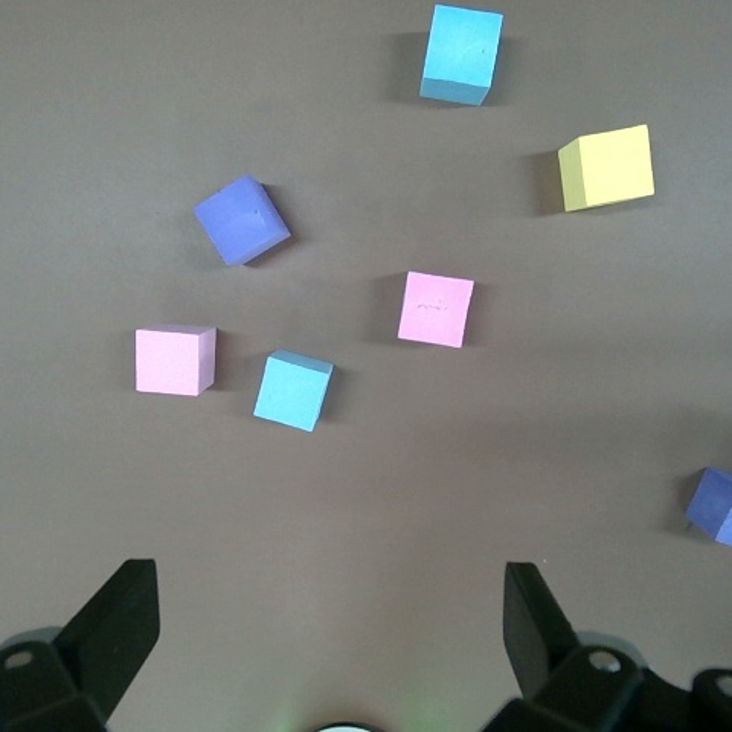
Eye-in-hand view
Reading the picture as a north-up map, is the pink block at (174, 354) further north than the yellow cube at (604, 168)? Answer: No.
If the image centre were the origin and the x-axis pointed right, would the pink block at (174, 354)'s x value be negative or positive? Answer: Negative.
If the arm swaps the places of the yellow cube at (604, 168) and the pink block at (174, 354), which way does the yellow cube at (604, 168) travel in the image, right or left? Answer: Left.
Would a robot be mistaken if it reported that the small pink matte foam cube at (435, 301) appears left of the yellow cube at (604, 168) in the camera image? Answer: No.
